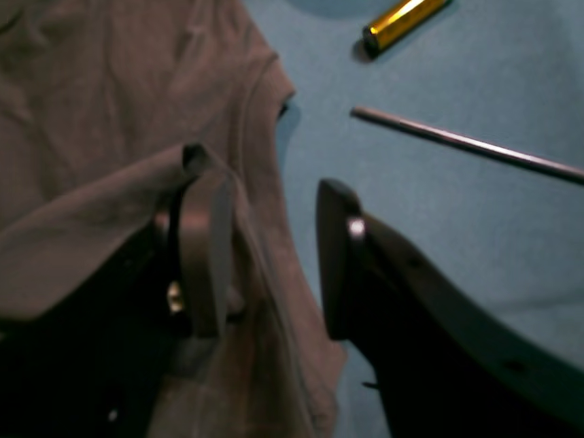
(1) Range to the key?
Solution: Not in the image
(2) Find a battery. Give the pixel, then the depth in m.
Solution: <409, 11>, 0.186 m
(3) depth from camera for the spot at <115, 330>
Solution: About 0.066 m
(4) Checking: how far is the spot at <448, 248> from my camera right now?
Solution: About 0.184 m
